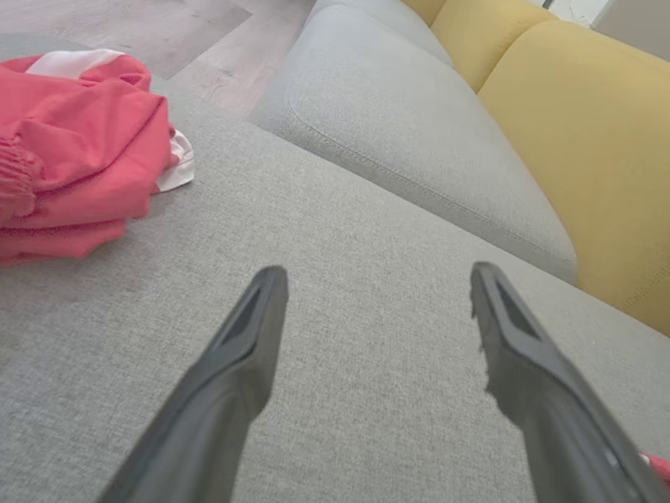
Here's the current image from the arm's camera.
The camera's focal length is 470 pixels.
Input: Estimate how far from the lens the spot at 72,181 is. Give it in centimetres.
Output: 20.2 cm
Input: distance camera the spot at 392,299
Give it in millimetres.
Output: 305 mm
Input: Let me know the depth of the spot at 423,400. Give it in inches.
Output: 9.9 in
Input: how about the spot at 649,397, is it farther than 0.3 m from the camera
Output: yes
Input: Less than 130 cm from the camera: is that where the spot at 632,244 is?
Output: yes
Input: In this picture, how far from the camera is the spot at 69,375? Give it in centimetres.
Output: 18.5 cm
